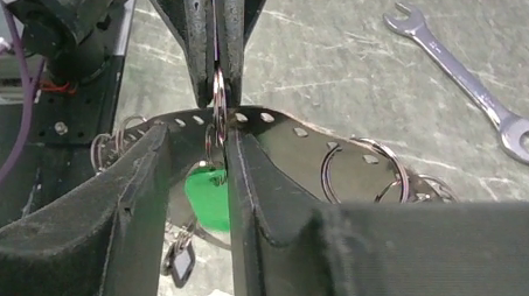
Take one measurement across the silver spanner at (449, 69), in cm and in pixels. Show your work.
True span ~ 19.2 cm
Edge pixels: (389, 14), (523, 137)
Apparent span = sqrt((523 - 389)**2 + (137 - 14)**2) = 182 px
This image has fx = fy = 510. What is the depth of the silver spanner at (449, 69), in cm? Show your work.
Distance = focal length * true span / apparent span = 510 * 19.2 / 182 = 53.8 cm
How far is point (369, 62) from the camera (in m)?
0.558
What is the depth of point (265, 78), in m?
0.552
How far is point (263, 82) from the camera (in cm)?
54.9
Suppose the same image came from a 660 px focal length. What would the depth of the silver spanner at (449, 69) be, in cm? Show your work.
Distance = focal length * true span / apparent span = 660 * 19.2 / 182 = 69.6 cm
